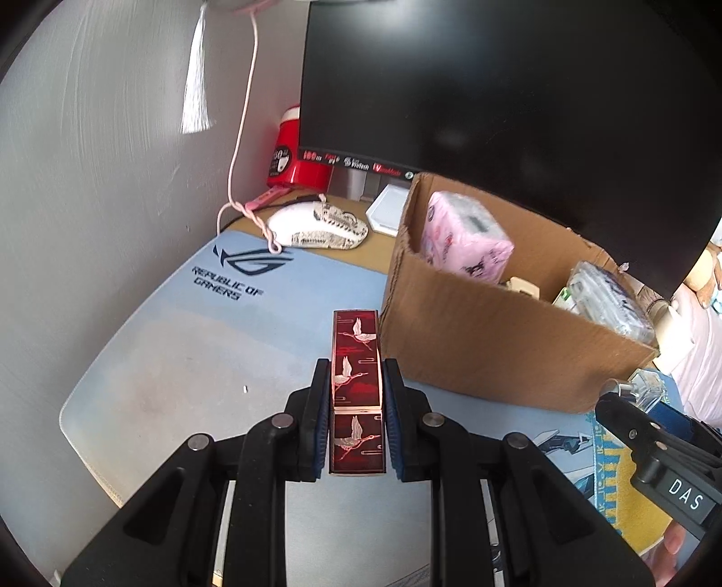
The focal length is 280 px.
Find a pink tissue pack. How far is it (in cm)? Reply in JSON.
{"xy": [462, 239], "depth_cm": 14.7}
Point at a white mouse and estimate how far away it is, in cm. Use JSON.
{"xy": [314, 225], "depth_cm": 29.0}
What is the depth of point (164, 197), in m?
0.237
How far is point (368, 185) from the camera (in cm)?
44.8
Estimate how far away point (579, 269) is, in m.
0.177
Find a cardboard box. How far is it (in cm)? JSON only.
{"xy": [457, 333], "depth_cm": 15.1}
